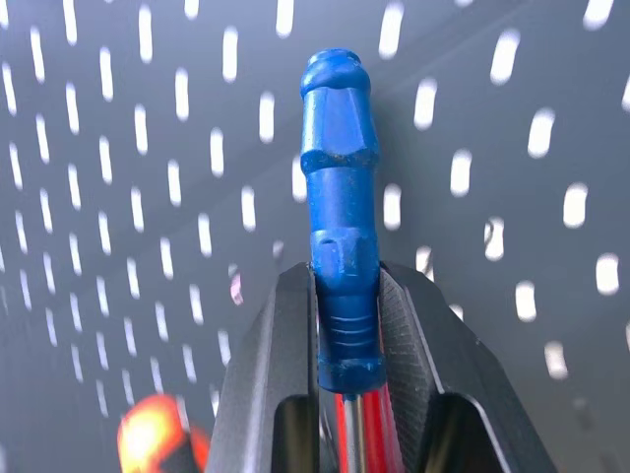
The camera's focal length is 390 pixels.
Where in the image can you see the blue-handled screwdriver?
column 341, row 196
